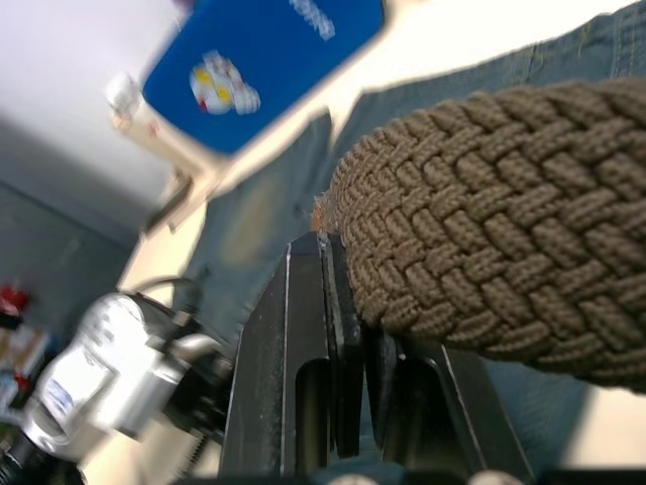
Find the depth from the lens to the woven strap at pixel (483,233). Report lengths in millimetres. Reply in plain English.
Along the camera's viewing axis, the woven strap at pixel (483,233) is 56 millimetres out.

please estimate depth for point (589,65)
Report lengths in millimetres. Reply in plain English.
The range from the camera to point (589,65) is 254 millimetres.

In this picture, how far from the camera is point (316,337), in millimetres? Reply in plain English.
From where the picture was taken, point (316,337) is about 60 millimetres away.

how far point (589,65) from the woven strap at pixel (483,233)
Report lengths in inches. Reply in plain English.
The vector from point (589,65) to the woven strap at pixel (483,233) has a length of 10.7 inches.

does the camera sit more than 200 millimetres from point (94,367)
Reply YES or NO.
YES

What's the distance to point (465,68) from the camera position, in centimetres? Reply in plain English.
The z-distance from the camera to point (465,68) is 34.7 centimetres.

